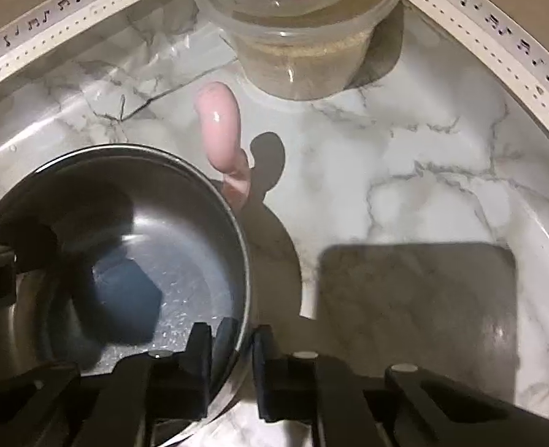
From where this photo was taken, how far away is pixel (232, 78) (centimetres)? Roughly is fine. It's 26 cm away.
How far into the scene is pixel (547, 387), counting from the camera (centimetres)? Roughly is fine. 18 cm from the camera.
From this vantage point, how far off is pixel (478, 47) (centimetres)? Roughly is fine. I'd estimate 21 cm.
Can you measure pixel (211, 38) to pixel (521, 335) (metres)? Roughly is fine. My estimate is 0.24 m.
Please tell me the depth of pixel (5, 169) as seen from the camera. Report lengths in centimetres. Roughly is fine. Its depth is about 24 cm.
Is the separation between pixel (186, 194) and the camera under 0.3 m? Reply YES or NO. YES.
